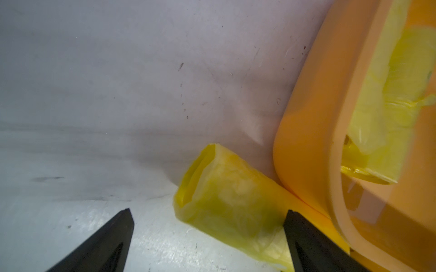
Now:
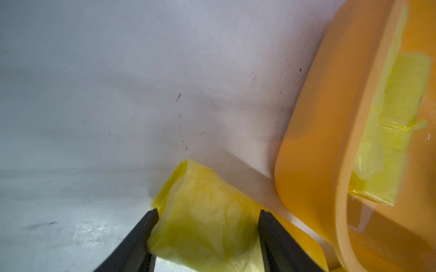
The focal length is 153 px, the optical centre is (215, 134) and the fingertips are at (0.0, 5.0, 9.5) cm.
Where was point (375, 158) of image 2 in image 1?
[377, 130]
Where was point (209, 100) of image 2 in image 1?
[211, 71]
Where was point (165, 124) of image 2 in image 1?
[167, 92]
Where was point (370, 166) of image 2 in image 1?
[372, 138]
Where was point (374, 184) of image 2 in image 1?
[377, 160]
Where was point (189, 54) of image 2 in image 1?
[192, 25]
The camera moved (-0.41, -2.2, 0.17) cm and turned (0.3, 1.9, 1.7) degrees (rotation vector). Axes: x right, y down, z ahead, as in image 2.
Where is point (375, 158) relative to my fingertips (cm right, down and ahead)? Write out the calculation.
In image 1: (377, 130)
Lens distortion: small
With the camera's turn undone = (377, 130) rotated by (-0.3, -1.9, -1.7) degrees = (366, 126)
Disparity in y = 126 − 158 = -32 px
Pixels from centre = 126 − 134 = -8 px
Depth = (focal length × move down − pixels from centre × move ahead) / disparity = (153 × (-2.2) − (-8) × 0.17) / (-32) = (-336.6 − (-1.36)) / (-32) = -335.24 / (-32) = 10.5 cm
Right of the camera = (x − centre x) × depth / focal length = (375 − 215) × 10.5 / 153 = 11.0 cm
Down from the camera = (y − centre y) × depth / focal length = (158 − 134) × 10.5 / 153 = 1.6 cm
From the fingertips = (right, down, depth) − fingertips = (11.0, 1.6, 10.5) − (0.0, 5.0, 9.5) = (11.0, -3.4, 1.0) cm
Between the fingers? no
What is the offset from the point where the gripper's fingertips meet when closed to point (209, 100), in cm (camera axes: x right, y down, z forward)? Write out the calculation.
In image 1: (211, 71)
Lens distortion: small, but non-square pixels can throw off triangulation
Estimated depth ≈ 12.7 cm
Right of the camera ≈ -0.5 cm
Down from the camera ≈ -2.6 cm
From the fingertips = (right, down, depth) − fingertips = (-0.5, -2.6, 12.7) − (0.0, 5.0, 9.5) = (-0.5, -7.6, 3.2) cm
Between the fingers? no
